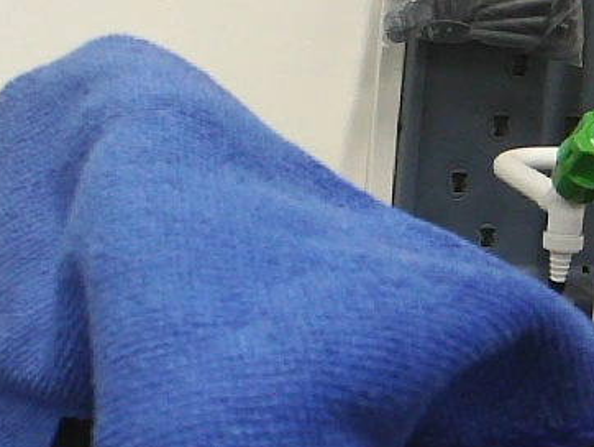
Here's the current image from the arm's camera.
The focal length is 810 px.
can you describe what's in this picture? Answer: a big piece of fuzzy blue ribbed fabric fills most of the view. behind it there's a pale wall and a dark grey panel with slots in it, with a clear plastic bag of dark items at the top. on the right is a white tap-like fitting with a green knob and a ridged nozzle.
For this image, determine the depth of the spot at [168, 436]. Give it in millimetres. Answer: 79
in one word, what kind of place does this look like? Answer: lab
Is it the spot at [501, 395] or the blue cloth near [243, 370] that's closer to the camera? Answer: blue cloth near [243, 370]
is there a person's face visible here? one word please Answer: no
